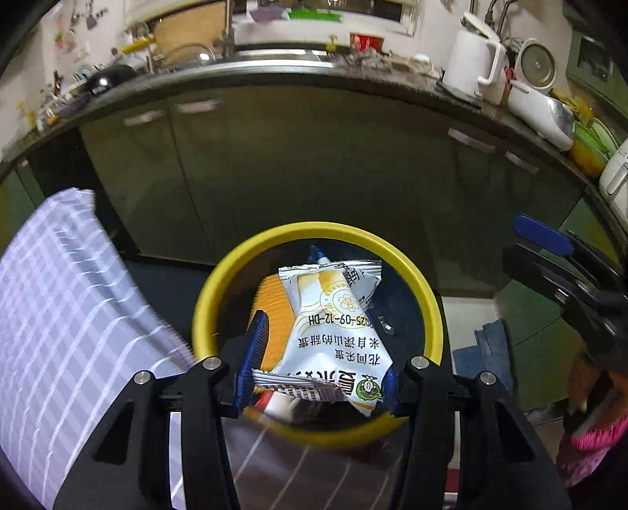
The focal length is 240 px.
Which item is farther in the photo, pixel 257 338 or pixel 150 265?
pixel 150 265

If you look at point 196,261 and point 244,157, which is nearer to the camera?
point 244,157

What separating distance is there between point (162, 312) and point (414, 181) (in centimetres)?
101.3

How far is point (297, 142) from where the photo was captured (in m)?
0.489

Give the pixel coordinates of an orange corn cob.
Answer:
[271, 310]

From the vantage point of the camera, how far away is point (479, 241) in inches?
26.14

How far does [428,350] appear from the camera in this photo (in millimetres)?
196

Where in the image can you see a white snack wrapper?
(330, 341)

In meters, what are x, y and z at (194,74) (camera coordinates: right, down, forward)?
(-0.253, -0.396, 0.362)

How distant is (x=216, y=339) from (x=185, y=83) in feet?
1.696

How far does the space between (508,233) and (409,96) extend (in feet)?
1.896

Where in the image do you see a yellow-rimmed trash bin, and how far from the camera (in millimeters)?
[314,230], 271 millimeters

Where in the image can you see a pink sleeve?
(589, 443)

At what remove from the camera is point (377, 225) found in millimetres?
666

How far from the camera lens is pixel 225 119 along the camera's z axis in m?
0.444

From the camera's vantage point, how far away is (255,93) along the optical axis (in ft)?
1.304

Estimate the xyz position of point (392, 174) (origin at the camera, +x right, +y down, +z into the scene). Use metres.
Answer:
(0.193, -0.199, 0.527)

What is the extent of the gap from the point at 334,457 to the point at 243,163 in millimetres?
583

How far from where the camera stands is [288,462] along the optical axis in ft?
0.328

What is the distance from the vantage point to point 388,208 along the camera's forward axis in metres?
0.613

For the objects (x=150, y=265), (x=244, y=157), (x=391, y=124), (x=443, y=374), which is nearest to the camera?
(x=443, y=374)
